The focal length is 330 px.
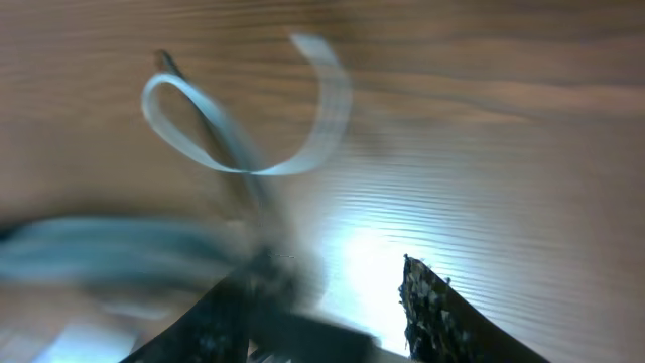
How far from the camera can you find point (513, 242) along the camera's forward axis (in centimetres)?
22.3

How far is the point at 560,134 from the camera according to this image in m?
0.20

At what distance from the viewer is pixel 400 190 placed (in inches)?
9.72

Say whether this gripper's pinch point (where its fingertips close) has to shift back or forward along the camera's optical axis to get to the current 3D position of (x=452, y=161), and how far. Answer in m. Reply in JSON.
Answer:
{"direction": "forward", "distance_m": 0.134}

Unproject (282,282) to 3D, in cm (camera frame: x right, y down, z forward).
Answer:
(-3.5, 9.7, 30.9)

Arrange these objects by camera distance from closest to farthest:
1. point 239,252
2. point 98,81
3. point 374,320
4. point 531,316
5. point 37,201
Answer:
point 531,316 → point 374,320 → point 239,252 → point 98,81 → point 37,201

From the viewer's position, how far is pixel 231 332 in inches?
3.35

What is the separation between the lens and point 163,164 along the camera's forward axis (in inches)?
13.47

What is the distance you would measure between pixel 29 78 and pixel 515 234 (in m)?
0.56

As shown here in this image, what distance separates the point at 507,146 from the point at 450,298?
0.17 metres

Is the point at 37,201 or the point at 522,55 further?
the point at 37,201

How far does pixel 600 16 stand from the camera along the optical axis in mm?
182

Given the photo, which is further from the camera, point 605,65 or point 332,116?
point 332,116

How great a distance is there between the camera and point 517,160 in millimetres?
212

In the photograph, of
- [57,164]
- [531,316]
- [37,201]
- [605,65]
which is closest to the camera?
[605,65]

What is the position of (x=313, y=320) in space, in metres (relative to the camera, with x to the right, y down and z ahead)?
(-0.005, 0.130, 0.303)

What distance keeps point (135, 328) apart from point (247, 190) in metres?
0.28

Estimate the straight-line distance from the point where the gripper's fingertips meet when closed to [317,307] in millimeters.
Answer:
220

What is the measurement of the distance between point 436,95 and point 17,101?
0.53 metres

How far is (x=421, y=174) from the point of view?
23.9cm

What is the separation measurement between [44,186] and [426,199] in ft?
1.64

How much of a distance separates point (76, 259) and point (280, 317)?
329 millimetres

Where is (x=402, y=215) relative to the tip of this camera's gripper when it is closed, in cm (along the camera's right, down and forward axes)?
(6.4, -0.8, 15.6)

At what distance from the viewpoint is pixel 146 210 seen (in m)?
0.37

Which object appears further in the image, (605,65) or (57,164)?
(57,164)

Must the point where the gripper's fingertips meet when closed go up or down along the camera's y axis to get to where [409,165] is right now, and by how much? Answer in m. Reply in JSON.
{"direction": "up", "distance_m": 0.045}

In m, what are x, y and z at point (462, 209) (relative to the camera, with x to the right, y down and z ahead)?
(0.101, 0.021, 0.232)
